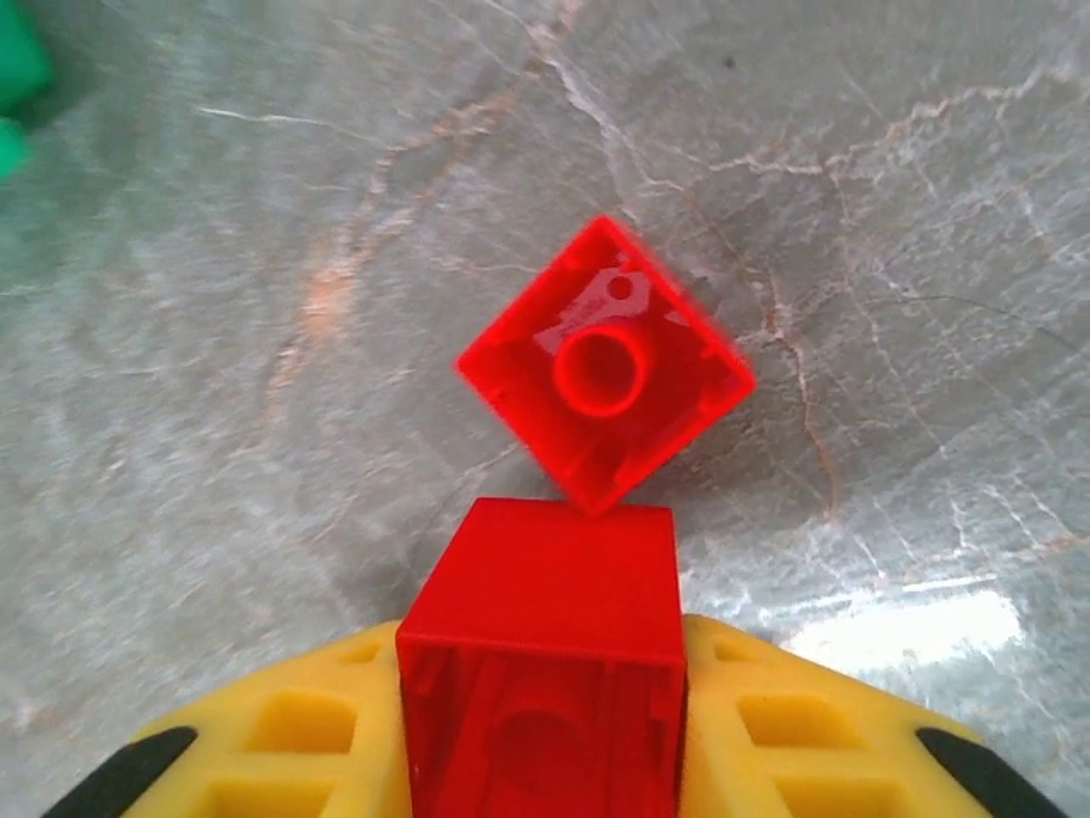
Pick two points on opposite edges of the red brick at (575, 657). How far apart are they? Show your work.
Actual size ≈ 3.1 cm
Endpoints: (399, 657), (683, 657)
Size in pixels = 683 − 399 = 284 px
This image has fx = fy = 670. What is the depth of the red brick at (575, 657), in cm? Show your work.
Depth = focal length × actual size / size in pixels = 670 × 3.1 / 284 = 7.3 cm
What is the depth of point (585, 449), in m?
0.102
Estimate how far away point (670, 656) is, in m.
0.071
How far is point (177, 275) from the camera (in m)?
0.139
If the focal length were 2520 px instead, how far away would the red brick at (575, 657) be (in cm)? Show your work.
Depth = focal length × actual size / size in pixels = 2520 × 3.1 / 284 = 27.5 cm
